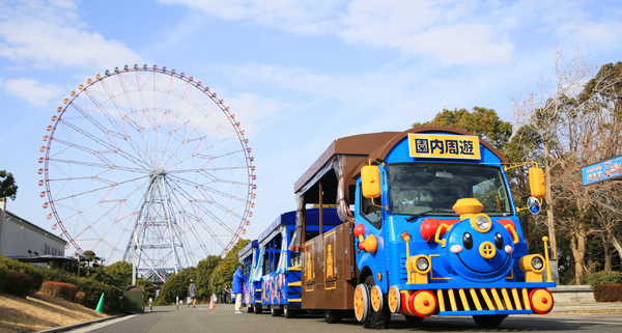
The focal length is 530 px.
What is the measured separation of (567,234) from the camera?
29.9 m

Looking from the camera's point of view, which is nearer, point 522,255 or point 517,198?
point 522,255

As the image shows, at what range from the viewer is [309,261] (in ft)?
37.7

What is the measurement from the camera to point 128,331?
34.7 ft

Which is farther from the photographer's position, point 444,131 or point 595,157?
point 595,157

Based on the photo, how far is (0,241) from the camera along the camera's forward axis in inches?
1398

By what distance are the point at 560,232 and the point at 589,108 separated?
23.2ft

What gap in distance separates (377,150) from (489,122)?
78.5ft

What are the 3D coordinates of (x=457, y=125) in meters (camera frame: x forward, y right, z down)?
(30.14, 8.30, -2.35)

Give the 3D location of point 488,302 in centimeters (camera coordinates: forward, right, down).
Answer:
(667, 223, 170)

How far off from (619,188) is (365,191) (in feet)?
73.6

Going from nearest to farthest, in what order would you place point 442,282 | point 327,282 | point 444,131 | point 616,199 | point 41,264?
point 442,282 < point 444,131 < point 327,282 < point 616,199 < point 41,264

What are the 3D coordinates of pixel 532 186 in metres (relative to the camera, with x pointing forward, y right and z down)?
(7.49, 3.11, 0.28)

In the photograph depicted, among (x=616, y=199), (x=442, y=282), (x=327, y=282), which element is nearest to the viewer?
(x=442, y=282)

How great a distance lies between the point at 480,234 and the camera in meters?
6.75

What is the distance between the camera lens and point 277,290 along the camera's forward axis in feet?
51.5

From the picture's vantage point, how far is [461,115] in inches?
1225

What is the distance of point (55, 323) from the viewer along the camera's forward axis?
1195 centimetres

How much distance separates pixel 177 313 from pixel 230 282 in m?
44.5

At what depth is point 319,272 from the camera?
1042cm

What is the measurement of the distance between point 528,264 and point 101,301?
16.3 metres

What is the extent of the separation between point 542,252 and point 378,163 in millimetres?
29324

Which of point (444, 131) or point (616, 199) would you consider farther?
point (616, 199)
